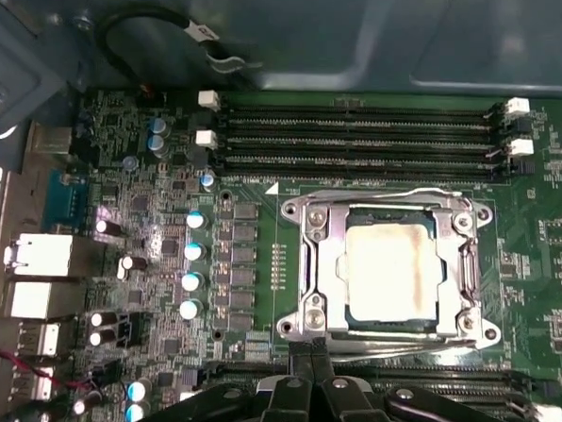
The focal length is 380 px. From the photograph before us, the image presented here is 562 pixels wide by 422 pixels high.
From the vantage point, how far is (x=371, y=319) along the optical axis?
0.165 meters

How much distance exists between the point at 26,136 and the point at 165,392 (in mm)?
129

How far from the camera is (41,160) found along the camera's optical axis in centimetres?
17.0

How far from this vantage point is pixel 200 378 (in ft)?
0.507

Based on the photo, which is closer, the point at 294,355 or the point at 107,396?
the point at 294,355

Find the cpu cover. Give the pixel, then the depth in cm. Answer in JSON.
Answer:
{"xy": [455, 254], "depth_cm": 17.1}

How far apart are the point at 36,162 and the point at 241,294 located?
0.109 m

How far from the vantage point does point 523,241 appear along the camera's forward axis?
17.8 cm

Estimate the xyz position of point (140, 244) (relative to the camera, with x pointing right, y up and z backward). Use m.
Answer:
(-0.068, -0.016, -0.181)

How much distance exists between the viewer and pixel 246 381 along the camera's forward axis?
16.5 cm

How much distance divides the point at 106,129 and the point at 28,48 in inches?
2.70

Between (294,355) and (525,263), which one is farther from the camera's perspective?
(525,263)

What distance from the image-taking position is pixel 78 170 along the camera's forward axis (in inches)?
7.39

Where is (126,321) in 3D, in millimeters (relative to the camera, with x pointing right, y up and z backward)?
(-69, -49, -168)

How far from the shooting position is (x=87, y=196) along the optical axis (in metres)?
0.187

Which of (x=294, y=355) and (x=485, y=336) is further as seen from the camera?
(x=485, y=336)

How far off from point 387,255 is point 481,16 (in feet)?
0.336

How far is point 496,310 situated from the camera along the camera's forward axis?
0.566ft
